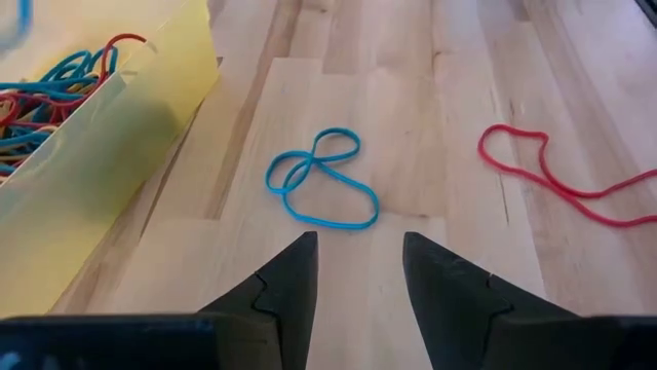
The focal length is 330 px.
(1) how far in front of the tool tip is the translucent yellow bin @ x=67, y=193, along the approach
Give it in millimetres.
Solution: 54mm
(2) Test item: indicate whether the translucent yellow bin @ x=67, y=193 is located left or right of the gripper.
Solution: Left
